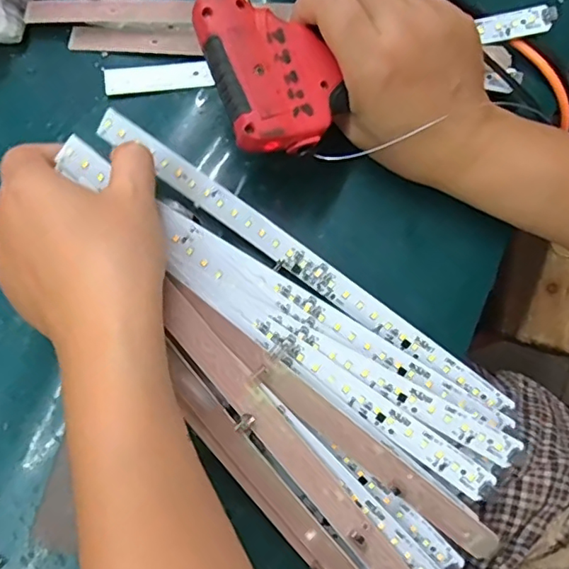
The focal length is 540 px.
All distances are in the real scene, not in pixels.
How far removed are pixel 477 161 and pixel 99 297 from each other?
214 millimetres

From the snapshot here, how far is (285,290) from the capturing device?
30.0cm

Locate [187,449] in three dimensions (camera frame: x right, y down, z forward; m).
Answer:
(-0.042, 0.072, 0.234)

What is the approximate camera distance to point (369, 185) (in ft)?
1.085

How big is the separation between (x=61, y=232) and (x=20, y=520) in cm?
17.1

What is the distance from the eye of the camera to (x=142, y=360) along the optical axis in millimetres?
222

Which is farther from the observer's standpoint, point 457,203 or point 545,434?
point 545,434

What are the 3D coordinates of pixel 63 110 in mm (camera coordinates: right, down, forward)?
(-144, -113, 351)

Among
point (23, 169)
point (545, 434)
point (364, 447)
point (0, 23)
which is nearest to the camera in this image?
point (23, 169)

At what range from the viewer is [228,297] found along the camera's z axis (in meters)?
0.289

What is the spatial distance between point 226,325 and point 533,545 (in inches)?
10.39

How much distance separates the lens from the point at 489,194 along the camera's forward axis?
311 millimetres

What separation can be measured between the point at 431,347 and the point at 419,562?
11.2 cm

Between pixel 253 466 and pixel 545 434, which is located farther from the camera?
pixel 545 434

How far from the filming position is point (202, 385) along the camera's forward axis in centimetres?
27.0

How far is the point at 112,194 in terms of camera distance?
25.6 centimetres

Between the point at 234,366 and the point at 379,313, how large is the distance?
3.53 inches

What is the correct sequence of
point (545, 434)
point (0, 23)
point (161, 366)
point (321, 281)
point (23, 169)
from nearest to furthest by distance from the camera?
1. point (161, 366)
2. point (23, 169)
3. point (321, 281)
4. point (0, 23)
5. point (545, 434)

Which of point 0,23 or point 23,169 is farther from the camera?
point 0,23

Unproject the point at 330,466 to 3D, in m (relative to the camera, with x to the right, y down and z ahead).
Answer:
(0.024, 0.094, 0.279)

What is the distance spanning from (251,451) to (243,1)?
0.761 ft

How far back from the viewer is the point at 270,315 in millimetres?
291

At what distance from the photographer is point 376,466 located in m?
0.282
